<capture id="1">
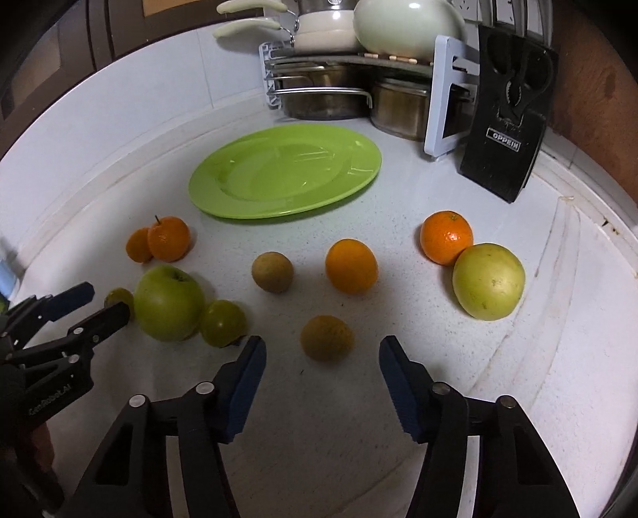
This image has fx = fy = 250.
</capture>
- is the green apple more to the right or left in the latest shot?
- Left
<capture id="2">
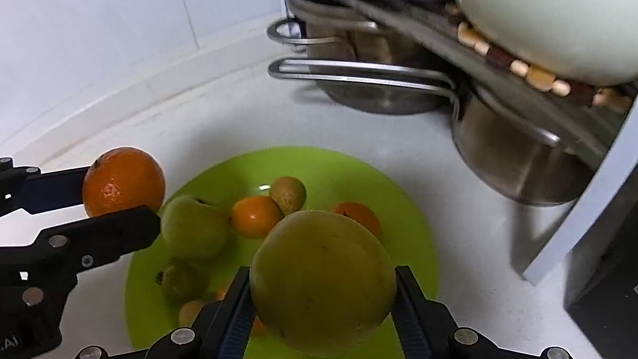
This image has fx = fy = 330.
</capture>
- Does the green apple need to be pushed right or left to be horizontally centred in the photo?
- Right
